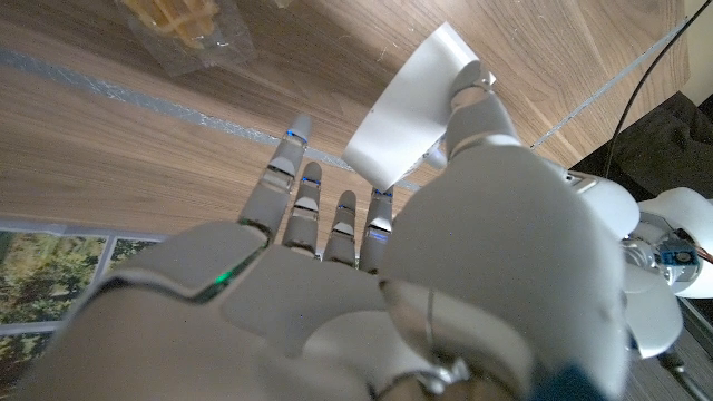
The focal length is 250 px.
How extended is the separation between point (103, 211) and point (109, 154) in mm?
114

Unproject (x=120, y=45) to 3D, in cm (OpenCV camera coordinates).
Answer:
(-24.0, -15.2, 25.0)

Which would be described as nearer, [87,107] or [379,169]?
[379,169]

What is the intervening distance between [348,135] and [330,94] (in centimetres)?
7.3

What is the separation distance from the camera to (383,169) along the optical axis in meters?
0.15

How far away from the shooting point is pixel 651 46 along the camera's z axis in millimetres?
440

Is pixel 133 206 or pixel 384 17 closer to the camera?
pixel 384 17

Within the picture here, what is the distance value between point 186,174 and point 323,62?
25.6 cm

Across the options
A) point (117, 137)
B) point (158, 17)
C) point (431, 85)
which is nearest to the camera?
point (431, 85)

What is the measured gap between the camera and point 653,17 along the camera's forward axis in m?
0.40

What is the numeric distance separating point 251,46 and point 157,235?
0.36m

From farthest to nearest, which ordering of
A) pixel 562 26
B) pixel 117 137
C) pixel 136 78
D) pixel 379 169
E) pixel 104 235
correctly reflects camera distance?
pixel 104 235
pixel 562 26
pixel 117 137
pixel 136 78
pixel 379 169

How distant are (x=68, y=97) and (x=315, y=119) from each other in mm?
267

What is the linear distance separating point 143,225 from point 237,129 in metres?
0.25

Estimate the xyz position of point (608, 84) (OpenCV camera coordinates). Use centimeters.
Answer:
(47.8, -22.3, 48.1)

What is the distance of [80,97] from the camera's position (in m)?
0.27

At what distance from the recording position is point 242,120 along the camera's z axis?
1.112 ft

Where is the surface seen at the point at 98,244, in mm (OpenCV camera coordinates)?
(-420, 52, 400)

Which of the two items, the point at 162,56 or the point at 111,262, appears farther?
the point at 111,262

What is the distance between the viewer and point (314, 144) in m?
0.40

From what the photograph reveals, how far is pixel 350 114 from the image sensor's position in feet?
1.24

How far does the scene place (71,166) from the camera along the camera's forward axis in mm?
322

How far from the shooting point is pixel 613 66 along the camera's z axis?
450 mm
